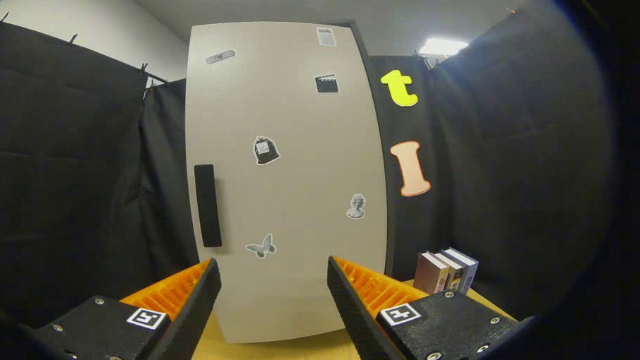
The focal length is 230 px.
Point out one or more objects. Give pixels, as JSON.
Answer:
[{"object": "cabinet", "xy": [284, 183]}]

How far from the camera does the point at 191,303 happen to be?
83 mm

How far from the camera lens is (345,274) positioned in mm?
126

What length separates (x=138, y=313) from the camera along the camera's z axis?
0.054m

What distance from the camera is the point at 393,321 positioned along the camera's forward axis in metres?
0.070

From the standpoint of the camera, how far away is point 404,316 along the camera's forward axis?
0.072 m

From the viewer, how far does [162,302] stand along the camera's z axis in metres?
0.076
